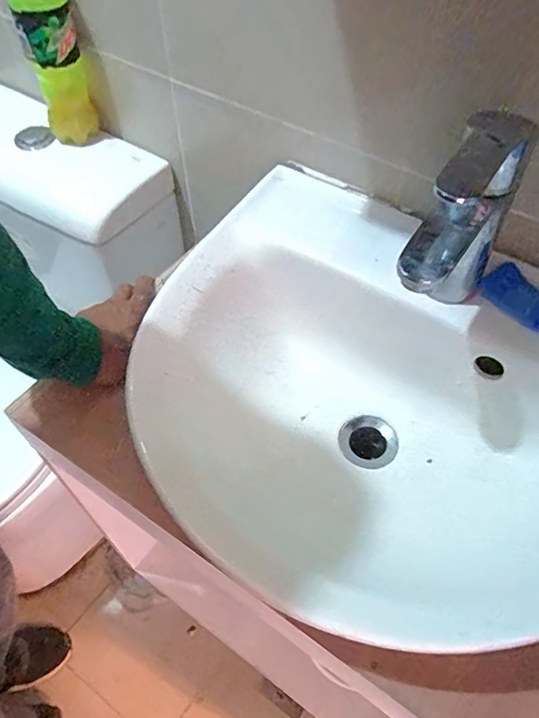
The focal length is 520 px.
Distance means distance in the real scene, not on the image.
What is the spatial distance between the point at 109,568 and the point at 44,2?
980mm

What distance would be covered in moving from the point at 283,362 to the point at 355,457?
13.4 centimetres

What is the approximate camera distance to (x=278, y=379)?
0.589 metres

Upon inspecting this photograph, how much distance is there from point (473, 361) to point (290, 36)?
354 mm

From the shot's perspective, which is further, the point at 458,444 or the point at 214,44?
the point at 214,44

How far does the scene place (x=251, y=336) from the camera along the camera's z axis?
22.86 inches

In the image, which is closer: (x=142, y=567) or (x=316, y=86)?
(x=316, y=86)

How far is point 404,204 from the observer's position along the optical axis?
1.795 ft

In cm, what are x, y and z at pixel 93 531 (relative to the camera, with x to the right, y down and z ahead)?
(-39.7, 39.1, 113.1)

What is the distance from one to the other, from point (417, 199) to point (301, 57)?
0.175 metres

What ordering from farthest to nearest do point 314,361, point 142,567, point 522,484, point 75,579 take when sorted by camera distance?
point 75,579 → point 142,567 → point 314,361 → point 522,484

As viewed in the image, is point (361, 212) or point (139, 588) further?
point (139, 588)

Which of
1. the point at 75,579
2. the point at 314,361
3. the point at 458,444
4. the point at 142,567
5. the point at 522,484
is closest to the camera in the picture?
the point at 522,484

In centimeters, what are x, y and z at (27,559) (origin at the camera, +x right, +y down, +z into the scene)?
(-52.9, 43.7, 108.4)

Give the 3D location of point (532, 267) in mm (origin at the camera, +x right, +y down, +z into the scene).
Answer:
(247, -84, 505)

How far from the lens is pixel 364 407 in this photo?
57.2 cm

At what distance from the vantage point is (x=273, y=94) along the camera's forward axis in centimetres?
58.6

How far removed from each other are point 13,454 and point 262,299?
2.486ft

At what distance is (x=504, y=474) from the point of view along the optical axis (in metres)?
0.497

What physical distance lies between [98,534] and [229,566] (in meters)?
0.882

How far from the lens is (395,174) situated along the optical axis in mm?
534

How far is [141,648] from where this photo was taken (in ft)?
3.371

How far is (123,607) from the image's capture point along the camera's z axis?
1.067 metres
